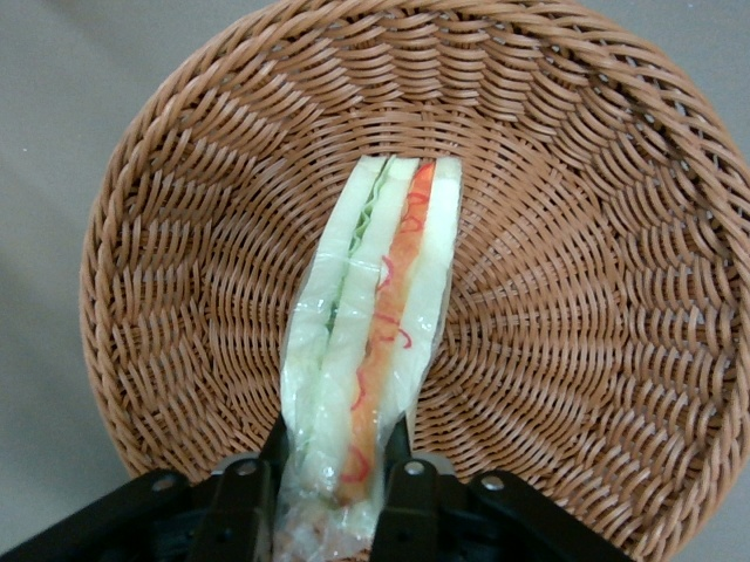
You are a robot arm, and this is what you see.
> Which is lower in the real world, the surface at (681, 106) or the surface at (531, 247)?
The surface at (531, 247)
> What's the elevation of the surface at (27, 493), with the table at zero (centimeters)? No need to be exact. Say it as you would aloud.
Zero centimetres
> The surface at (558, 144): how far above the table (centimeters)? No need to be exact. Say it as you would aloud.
Two centimetres
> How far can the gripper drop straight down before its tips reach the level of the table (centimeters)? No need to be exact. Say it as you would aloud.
Nine centimetres
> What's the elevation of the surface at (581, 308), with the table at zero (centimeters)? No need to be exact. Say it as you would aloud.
Two centimetres
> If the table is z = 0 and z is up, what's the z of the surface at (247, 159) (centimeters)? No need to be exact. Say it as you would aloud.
Two centimetres
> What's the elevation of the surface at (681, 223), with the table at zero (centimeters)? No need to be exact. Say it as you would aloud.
Four centimetres
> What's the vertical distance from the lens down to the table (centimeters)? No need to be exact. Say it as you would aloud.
Twenty-four centimetres
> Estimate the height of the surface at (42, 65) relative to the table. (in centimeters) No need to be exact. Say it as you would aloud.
Zero centimetres
